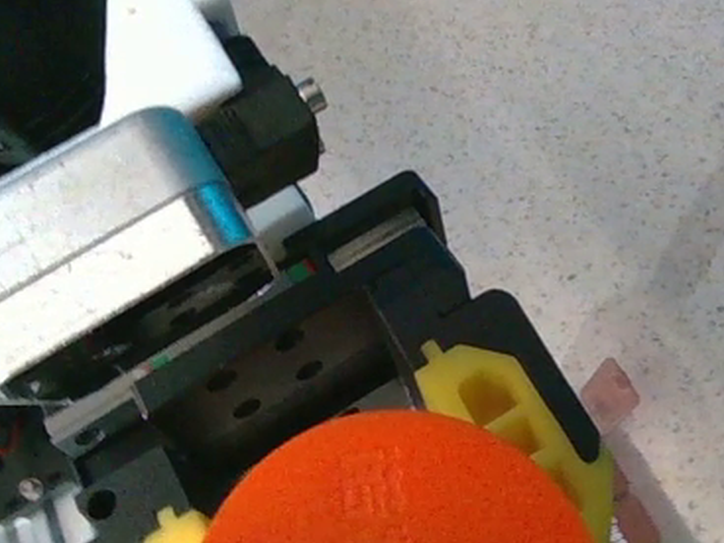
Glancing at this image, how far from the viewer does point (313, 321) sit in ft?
0.529

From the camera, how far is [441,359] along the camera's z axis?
15.1cm

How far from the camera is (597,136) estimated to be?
1.599 ft

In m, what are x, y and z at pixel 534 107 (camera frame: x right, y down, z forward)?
(0.115, -0.109, 0.514)

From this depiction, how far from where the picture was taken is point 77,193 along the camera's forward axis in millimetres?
103

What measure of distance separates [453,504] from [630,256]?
38.9 centimetres

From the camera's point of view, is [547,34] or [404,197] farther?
[547,34]

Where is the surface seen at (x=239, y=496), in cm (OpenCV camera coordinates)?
(-1.4, 2.7, 9.1)

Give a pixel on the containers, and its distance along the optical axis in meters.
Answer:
(630,528), 0.362 meters

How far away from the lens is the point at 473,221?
1.616 feet

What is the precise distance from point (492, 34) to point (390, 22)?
0.272 ft

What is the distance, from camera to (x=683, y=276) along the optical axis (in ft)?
1.409

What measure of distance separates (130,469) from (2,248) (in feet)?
0.216

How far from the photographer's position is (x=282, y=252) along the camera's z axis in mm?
172

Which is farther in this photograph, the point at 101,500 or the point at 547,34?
the point at 547,34

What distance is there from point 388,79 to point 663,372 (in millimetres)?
289

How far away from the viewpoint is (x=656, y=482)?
0.389m

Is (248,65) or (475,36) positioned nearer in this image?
(248,65)
